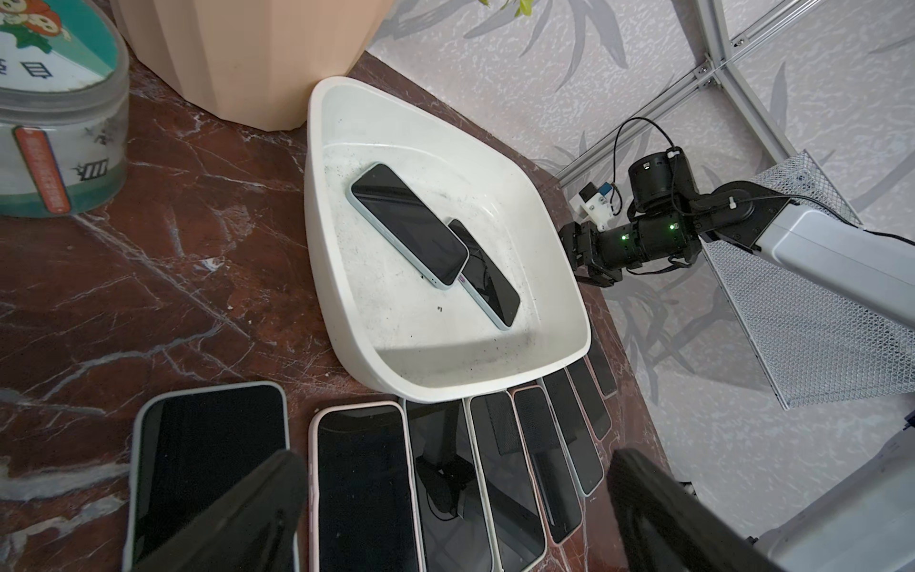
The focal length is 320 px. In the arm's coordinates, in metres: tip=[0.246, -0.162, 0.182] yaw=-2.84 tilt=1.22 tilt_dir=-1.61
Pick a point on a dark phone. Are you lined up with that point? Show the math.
Dark phone: at (481, 270)
Spot straight below the gripper: (273, 498)
Offset right in the picture ≈ 0.173 m
Offset up in the picture ≈ 0.238 m
Picture right, in the arm's axes = (cos(yaw), sin(yaw)) = (cos(-2.84), sin(-2.84)) = (-0.955, -0.297)
Picture up, in the arm's axes = (-sin(yaw), cos(yaw)) = (0.297, -0.955)
Move = offset right × picture right + offset up × picture up = 0.173 × (-0.955, -0.297) + 0.238 × (0.297, -0.955) = (-0.095, -0.279) m
Goal = tip + move = (0.246, -0.162) + (-0.095, -0.279) = (0.151, -0.441) m
Length of the move = √((-0.095)² + (-0.279)²) = 0.295 m
Lined up (within 0.02 m)? 0.295 ≥ 0.02, so no
